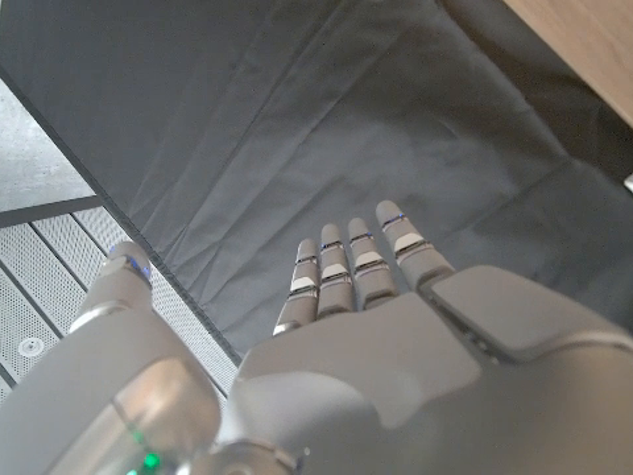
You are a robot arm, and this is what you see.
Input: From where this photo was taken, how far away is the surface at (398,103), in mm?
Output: 500 mm
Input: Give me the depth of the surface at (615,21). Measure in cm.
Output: 33.2 cm
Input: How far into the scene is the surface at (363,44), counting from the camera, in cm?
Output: 49.7 cm
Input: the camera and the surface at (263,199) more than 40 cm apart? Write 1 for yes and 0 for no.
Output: 1
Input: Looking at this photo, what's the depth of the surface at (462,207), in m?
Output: 0.507 m
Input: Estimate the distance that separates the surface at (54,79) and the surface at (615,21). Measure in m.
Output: 1.062 m
